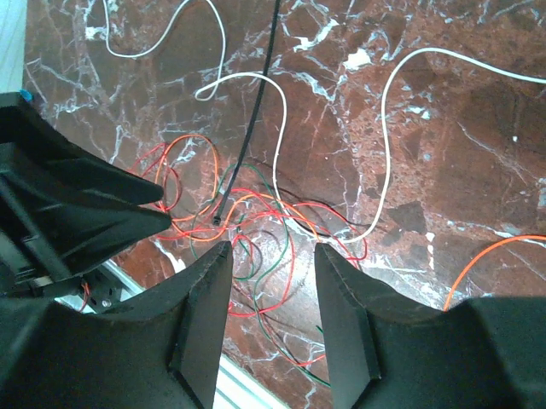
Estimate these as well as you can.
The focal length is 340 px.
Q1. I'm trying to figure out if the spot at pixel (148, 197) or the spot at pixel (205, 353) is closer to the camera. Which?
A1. the spot at pixel (205, 353)

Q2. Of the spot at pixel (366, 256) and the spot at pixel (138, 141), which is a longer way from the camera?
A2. the spot at pixel (138, 141)

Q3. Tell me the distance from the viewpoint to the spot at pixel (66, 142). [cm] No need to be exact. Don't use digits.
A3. twenty-three centimetres

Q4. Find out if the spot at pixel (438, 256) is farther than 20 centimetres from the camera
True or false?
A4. true

